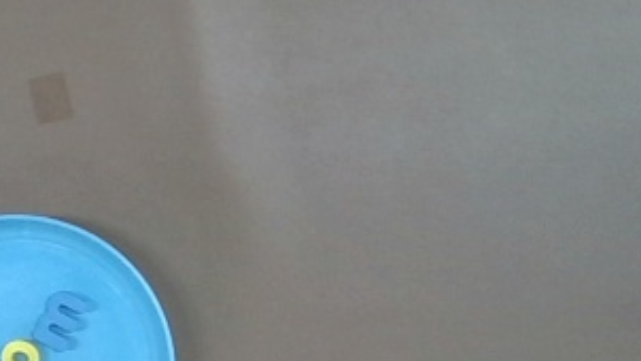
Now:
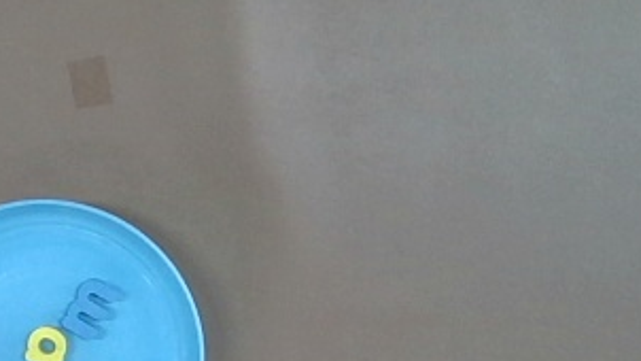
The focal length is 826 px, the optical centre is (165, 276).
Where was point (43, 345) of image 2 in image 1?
[16, 358]
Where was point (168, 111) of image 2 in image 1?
[129, 123]
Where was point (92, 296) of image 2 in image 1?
[62, 307]
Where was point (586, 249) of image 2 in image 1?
[548, 239]
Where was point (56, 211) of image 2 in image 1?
[22, 225]
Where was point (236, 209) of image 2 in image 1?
[200, 215]
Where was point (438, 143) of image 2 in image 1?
[396, 141]
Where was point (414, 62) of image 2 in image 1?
[368, 63]
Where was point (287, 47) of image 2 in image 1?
[242, 55]
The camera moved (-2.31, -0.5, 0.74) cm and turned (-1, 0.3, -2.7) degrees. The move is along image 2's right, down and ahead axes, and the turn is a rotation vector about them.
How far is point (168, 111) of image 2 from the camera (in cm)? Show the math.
In image 1: (129, 123)
Lens distortion: small
Corrected for the turn = (129, 123) rotated by (1, -0.3, 2.7) degrees = (132, 106)
Shift in x = 132 − 168 = -36 px
Pixels from centre = 132 − 165 = -33 px
Depth = (focal length × move right − pixels from centre × move ahead) / shift = (826 × (-2.31) − (-33) × 0.74) / (-36) = (-1908.06 − (-24.42)) / (-36) = -1883.64 / (-36) = 52.3 cm
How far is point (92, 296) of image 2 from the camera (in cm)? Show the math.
In image 1: (62, 307)
Lens distortion: small
Corrected for the turn = (62, 307) rotated by (1, -0.3, 2.7) degrees = (57, 288)
Shift in x = 57 − 92 = -35 px
Pixels from centre = 57 − 165 = -108 px
Depth = (focal length × move right − pixels from centre × move ahead) / shift = (826 × (-2.31) − (-108) × 0.74) / (-35) = (-1908.06 − (-79.92)) / (-35) = -1828.14 / (-35) = 52.2 cm
